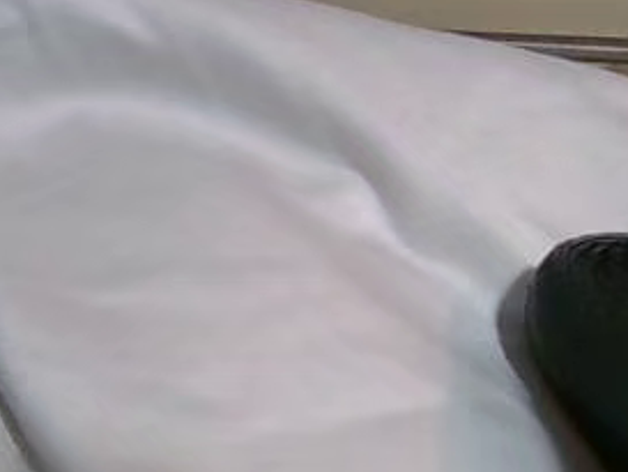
Q1. Estimate how far the point at [146, 199] lies from the point at [601, 358] in the physical scene. Roughly is fine.
A1. approximately 0.05 m

Q2. What distance separates the point at [362, 399] from the camera? Roughly is fine.
A2. approximately 0.09 m

Q3. Need depth of the point at [60, 125] from the camera. Roughly is fine.
A3. approximately 0.12 m

Q4. how far is it the point at [362, 399] to the point at [60, 125]
Roughly is fine.
A4. approximately 0.06 m

